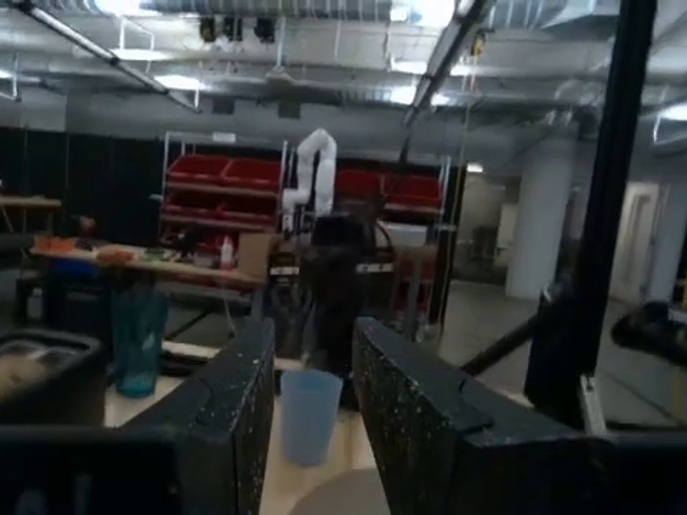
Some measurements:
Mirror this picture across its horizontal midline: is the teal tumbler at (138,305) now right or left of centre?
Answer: left
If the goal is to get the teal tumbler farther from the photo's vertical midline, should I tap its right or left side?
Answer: right
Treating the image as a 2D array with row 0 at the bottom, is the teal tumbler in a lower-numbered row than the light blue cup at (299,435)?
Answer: no
